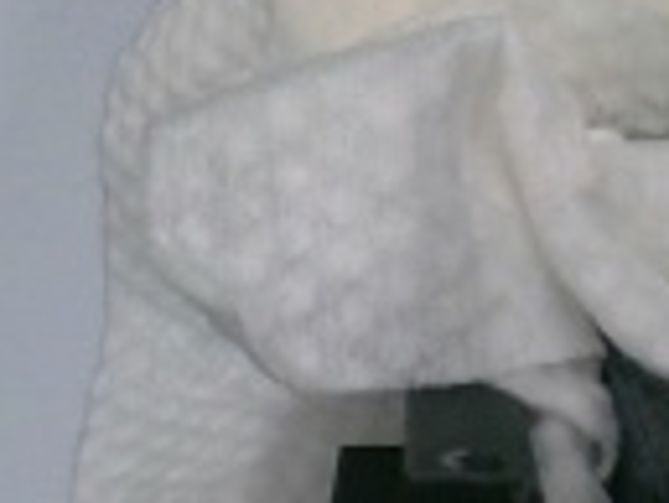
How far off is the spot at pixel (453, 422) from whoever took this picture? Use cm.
I'd estimate 8.3 cm.
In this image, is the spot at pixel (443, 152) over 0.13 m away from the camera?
nope
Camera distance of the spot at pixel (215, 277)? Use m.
Around 0.096 m.
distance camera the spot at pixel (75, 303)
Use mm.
That's 193 mm.
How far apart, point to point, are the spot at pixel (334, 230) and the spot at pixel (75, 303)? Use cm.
Somewhere around 11.0 cm.
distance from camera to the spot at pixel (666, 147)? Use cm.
It's about 8.8 cm away.
